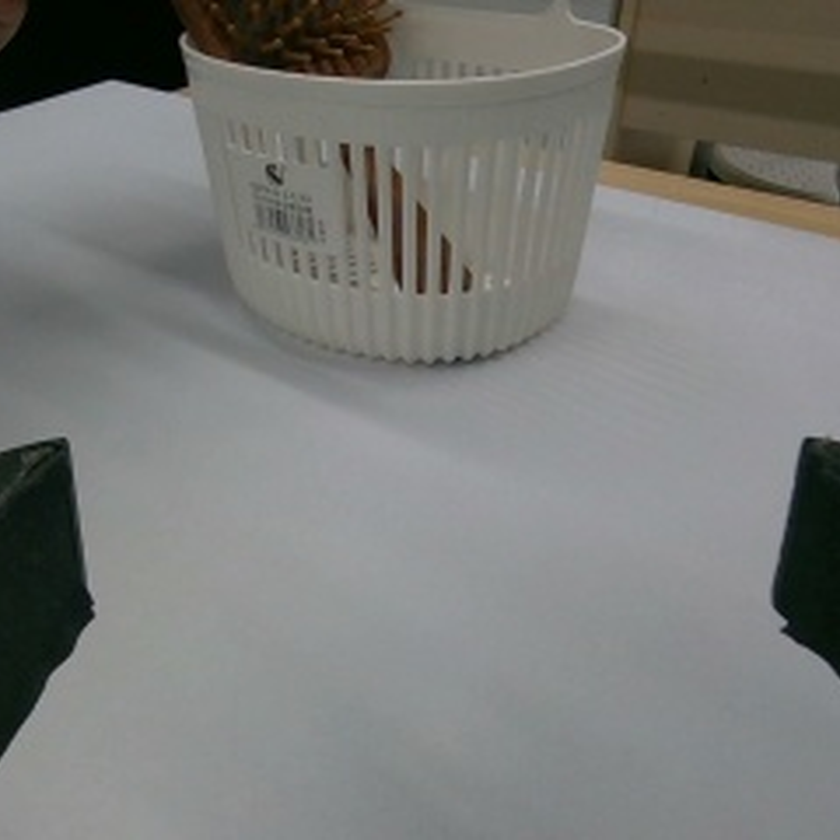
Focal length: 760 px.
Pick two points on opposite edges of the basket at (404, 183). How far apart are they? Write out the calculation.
True size: about 14.1 cm
Edge pixels: (217, 217), (600, 155)
Size in the image = sqrt((600 - 217)^2 + (217 - 155)^2) = 388 px
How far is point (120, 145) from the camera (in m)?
0.501
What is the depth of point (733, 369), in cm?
27.7
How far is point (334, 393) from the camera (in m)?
0.272
